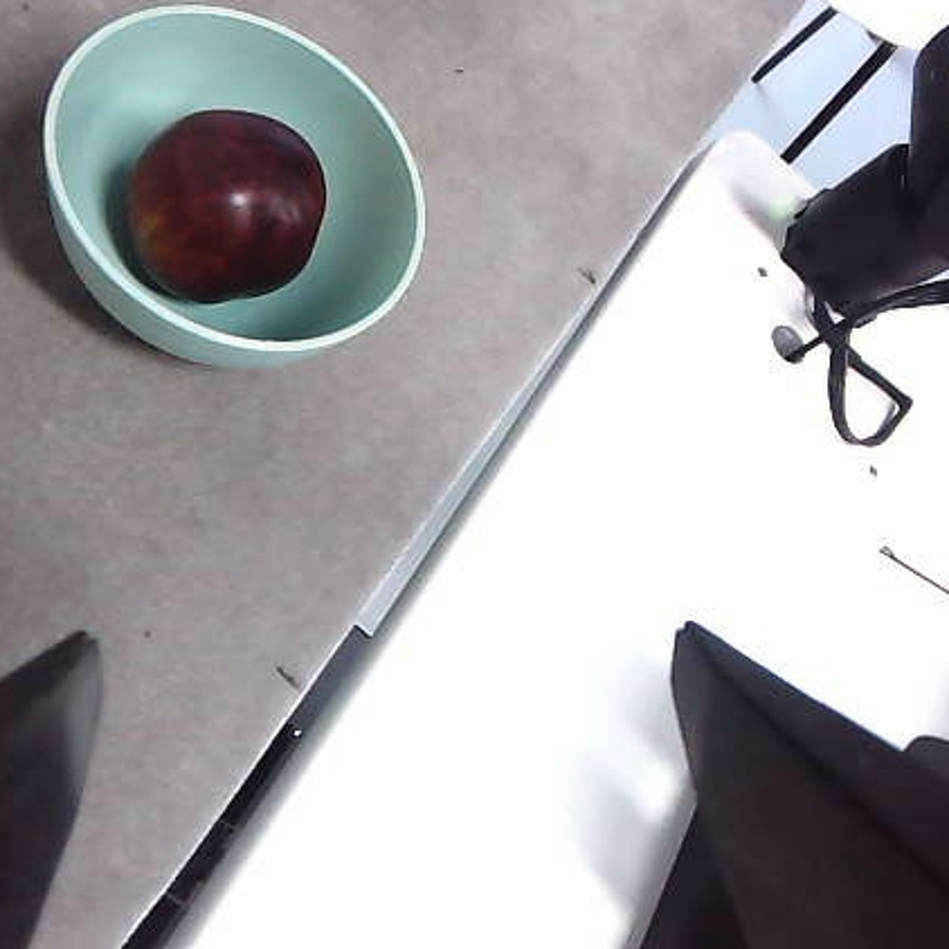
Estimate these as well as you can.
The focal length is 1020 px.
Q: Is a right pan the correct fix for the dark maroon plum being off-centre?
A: no
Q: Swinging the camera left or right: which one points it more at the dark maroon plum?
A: left
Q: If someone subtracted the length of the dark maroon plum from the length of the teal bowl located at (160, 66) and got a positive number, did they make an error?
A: no
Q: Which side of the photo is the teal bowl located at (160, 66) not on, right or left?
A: right
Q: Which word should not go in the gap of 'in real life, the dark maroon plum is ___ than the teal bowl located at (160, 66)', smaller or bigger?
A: bigger
